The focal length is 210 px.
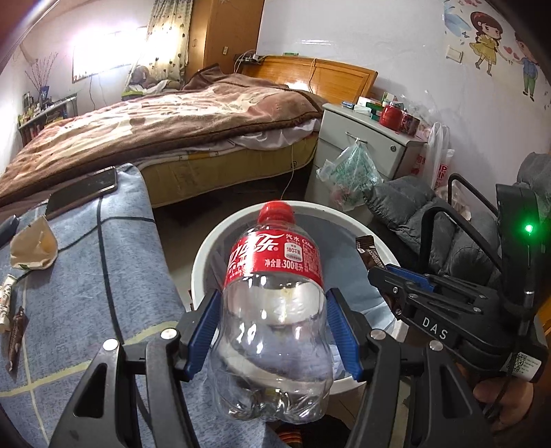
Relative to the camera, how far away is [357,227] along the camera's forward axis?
0.28 metres

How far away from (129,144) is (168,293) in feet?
2.00

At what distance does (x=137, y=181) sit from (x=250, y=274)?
0.30 metres

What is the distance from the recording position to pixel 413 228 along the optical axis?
412 millimetres

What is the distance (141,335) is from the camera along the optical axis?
0.447 ft

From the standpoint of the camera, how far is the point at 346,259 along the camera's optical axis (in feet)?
0.97

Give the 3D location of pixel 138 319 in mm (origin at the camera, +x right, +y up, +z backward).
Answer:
(-115, -69, -145)

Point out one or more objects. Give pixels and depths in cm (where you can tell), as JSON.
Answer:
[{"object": "empty clear cola bottle", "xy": [272, 303]}, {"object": "bed", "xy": [154, 128], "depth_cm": 67.7}, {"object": "phone", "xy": [83, 191]}, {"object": "white nightstand", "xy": [371, 141], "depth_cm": 65.1}, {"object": "crumpled paper cup", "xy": [33, 247]}, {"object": "sachet", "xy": [370, 253], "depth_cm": 19.1}]

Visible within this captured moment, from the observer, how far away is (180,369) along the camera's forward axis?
0.06 m

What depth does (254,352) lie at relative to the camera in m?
0.08

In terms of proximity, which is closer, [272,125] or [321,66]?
[272,125]

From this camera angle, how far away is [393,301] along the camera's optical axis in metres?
0.16

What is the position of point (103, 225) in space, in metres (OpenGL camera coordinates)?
(-0.210, 0.016, -0.202)

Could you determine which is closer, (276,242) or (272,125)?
(276,242)

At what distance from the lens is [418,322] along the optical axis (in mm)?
101

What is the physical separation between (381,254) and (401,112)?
0.66 m

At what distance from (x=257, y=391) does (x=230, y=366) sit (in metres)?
0.02

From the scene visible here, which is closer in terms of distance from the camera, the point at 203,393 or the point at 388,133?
the point at 203,393
